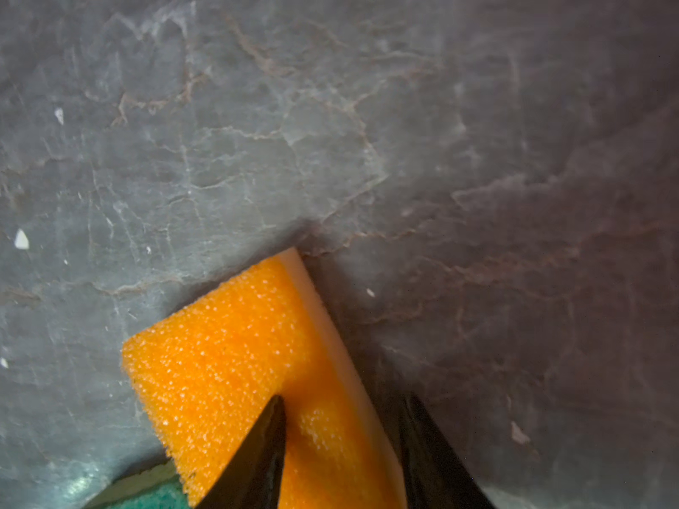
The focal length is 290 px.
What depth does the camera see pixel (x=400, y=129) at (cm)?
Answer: Around 8.9 cm.
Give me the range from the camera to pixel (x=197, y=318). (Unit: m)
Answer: Around 0.095 m.
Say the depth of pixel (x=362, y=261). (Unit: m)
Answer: Around 0.097 m.
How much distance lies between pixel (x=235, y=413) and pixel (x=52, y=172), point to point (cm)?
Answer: Around 12.7 cm.
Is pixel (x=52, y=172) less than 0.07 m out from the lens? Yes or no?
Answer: No.
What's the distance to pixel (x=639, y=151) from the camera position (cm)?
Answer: Around 7.5 cm.
